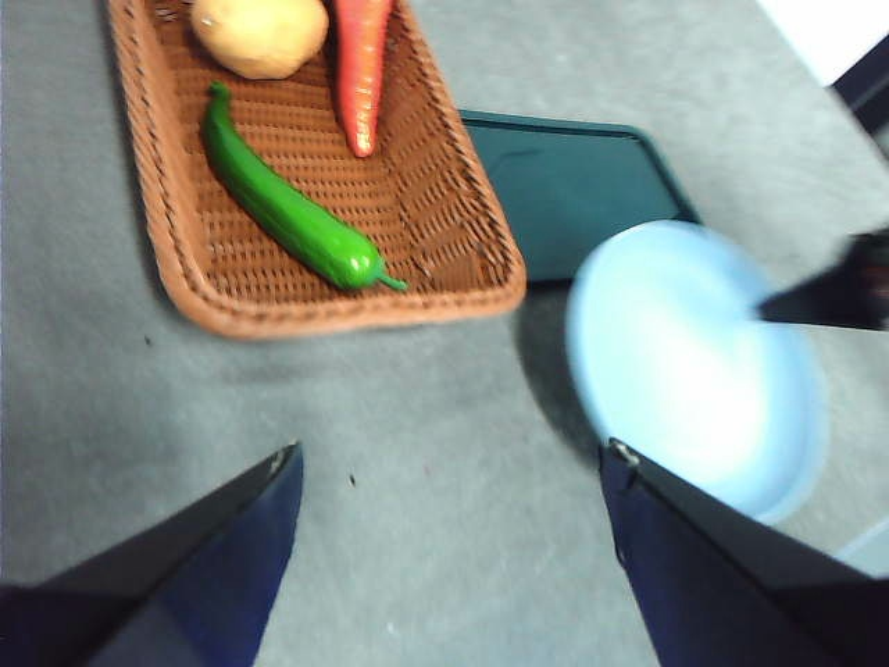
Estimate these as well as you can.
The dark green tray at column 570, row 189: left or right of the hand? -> That's right.
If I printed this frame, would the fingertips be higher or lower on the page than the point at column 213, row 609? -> In the frame, the fingertips appear higher than the point at column 213, row 609.
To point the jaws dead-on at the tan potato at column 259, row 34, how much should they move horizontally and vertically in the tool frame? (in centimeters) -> Shift 11.4 cm left and 10.6 cm up.
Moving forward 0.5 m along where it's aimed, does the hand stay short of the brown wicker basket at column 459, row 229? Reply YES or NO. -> NO
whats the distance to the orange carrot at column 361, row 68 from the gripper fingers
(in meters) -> Around 0.350 m to the orange carrot at column 361, row 68.
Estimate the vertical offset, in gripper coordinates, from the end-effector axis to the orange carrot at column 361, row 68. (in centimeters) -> Move the gripper 9.0 cm up.
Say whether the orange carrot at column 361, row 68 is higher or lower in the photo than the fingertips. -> In the photo, the orange carrot at column 361, row 68 appears higher than the fingertips.
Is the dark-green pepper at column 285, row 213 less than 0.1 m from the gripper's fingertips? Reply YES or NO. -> NO
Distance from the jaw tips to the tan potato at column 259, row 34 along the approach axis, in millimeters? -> The tan potato at column 259, row 34 is 293 mm ahead.
